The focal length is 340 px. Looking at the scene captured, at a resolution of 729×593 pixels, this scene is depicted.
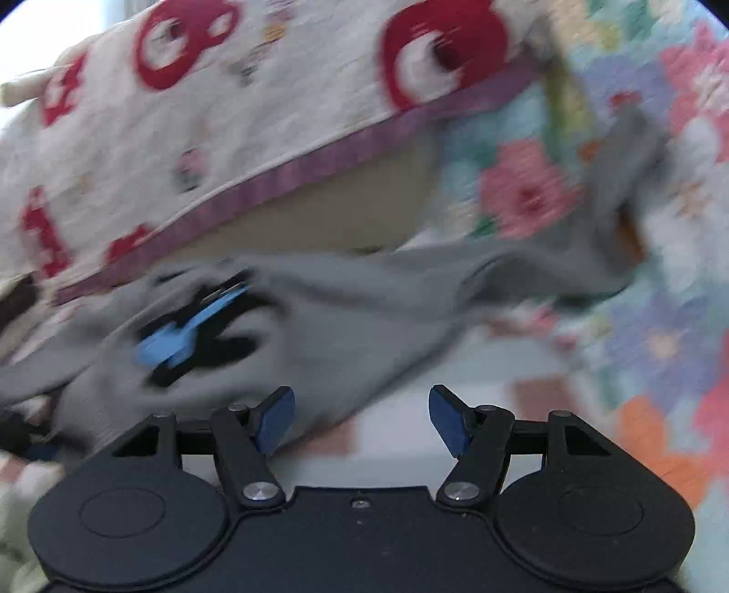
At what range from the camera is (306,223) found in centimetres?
52.7

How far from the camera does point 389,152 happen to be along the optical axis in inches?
16.48

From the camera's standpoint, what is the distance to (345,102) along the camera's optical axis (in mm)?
402

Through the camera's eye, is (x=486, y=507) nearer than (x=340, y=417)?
Yes

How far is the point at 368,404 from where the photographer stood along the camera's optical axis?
0.982 ft

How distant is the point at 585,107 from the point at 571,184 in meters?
0.112

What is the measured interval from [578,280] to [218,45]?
602mm

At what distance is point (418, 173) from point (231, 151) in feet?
0.944

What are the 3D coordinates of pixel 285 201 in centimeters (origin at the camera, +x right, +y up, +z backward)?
(-11.4, 17.9, -49.8)

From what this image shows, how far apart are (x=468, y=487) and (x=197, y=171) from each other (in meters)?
0.579

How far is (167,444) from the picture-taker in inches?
2.73

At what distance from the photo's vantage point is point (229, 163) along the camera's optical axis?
47.0 centimetres

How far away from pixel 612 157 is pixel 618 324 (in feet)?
0.622

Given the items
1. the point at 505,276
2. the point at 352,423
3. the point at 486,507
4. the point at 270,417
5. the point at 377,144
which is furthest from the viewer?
the point at 377,144

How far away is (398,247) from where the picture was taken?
54.7 cm

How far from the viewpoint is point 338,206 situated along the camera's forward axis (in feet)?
1.663

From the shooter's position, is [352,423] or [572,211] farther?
[572,211]

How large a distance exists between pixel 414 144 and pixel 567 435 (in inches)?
16.42

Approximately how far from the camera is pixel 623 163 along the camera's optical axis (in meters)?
0.263

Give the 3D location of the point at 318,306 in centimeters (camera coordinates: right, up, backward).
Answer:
(-4.6, 1.3, -38.1)

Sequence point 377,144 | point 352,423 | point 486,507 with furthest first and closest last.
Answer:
point 377,144 > point 352,423 > point 486,507

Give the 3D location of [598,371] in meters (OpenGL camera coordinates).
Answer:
(0.221, -0.049, -0.262)
